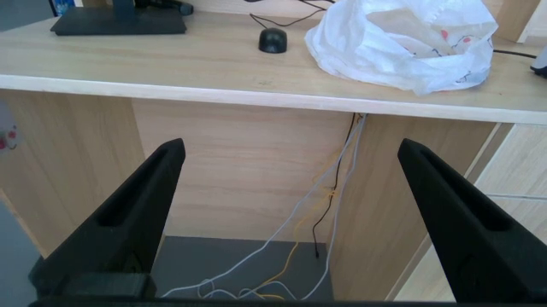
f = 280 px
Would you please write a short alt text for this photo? A robot gripper's two black fingers in front of a light wood-look desk, with loose cables hanging down to the grey floor beneath it.
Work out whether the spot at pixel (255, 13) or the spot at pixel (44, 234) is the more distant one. The spot at pixel (255, 13)
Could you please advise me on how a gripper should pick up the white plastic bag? Please pinch a gathered fold near the top and lift slowly, as the thin plastic could tear and anything inside could spill.
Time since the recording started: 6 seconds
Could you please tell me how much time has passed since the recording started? It has been 6 seconds since the recording started.
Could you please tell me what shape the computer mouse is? The computer mouse has a rounded, oval shape.
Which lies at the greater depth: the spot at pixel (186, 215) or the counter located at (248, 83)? The spot at pixel (186, 215)
